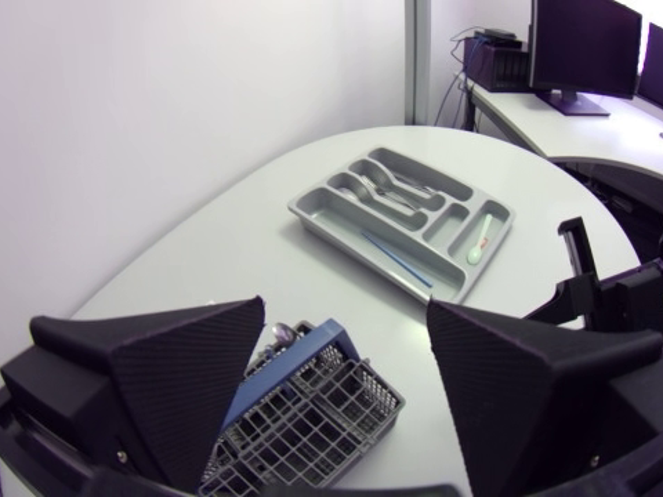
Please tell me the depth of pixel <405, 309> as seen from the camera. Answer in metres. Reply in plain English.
The z-distance from the camera to pixel <405, 309> is 0.473 metres.
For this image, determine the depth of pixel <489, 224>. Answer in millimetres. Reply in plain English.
Pixel <489, 224> lies at roughly 559 millimetres from the camera.
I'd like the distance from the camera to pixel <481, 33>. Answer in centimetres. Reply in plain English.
Looking through the camera, pixel <481, 33> is about 96.3 centimetres away.
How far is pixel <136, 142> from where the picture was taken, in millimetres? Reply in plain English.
The z-distance from the camera to pixel <136, 142> is 538 millimetres.
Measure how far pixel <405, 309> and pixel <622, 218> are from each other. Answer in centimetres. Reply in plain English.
Between pixel <405, 309> and pixel <622, 218>, the distance is 198.6 centimetres.
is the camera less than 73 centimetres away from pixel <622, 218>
no
